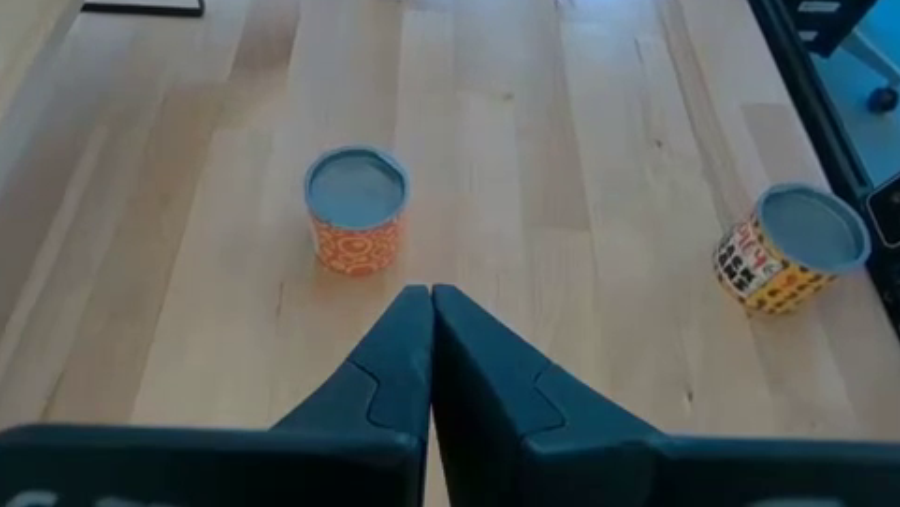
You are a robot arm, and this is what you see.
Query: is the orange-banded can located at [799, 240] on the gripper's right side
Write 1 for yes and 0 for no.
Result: 1
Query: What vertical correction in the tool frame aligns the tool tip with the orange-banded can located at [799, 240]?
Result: down: 8.8 centimetres
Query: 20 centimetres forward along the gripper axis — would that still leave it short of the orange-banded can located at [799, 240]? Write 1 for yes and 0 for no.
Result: 1
